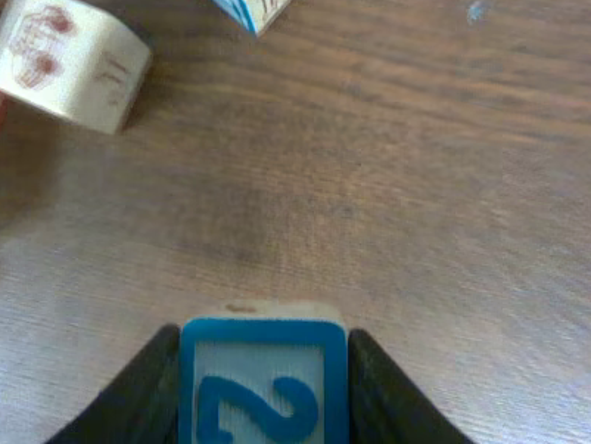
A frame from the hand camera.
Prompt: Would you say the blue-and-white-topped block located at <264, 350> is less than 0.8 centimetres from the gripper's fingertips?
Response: No.

